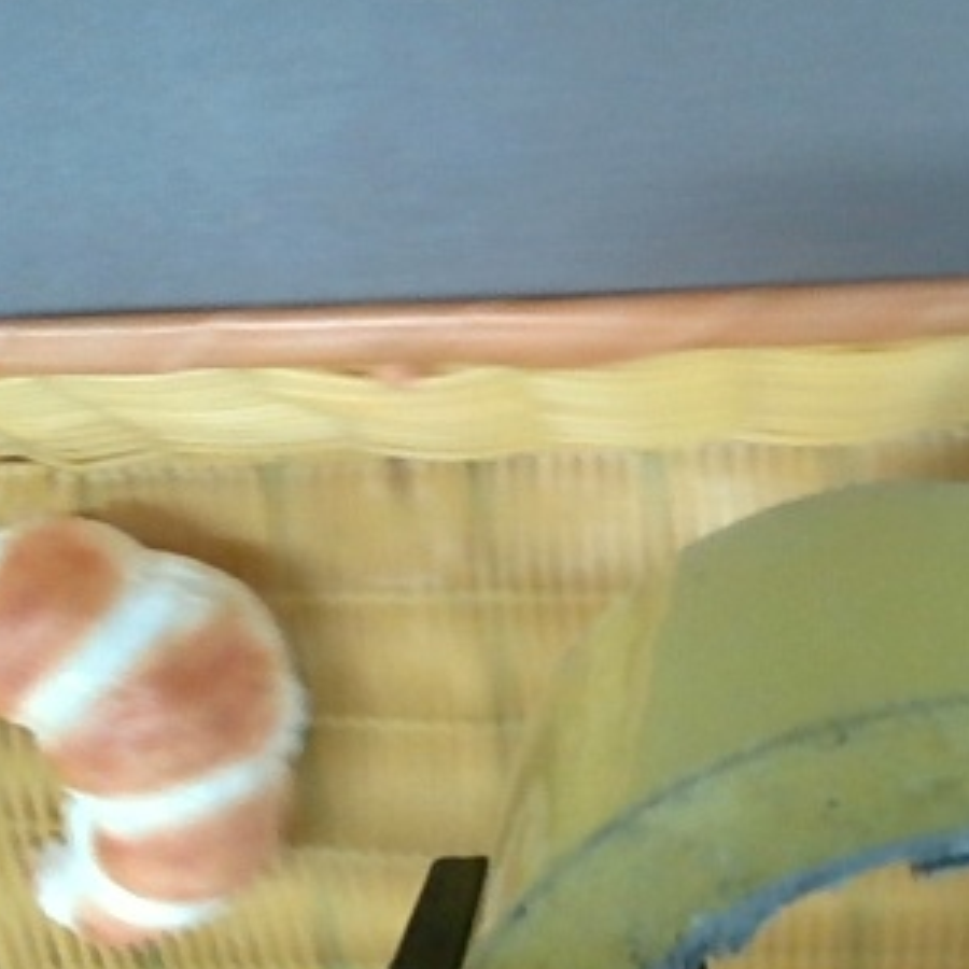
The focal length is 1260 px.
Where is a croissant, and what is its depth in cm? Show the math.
Pixel: (127, 705)
Edges: (29, 525), (231, 896)
Size in the image = √((231 - 29)² + (896 - 525)²) = 422 px
True size ≈ 9.2 cm
Depth = focal length · true size / size in the image = 1260 · 9.2 / 422 = 27.5 cm
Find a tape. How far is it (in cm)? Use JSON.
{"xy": [951, 657], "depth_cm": 11.1}
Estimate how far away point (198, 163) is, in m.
0.278
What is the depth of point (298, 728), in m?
0.281
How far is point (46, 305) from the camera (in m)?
0.287
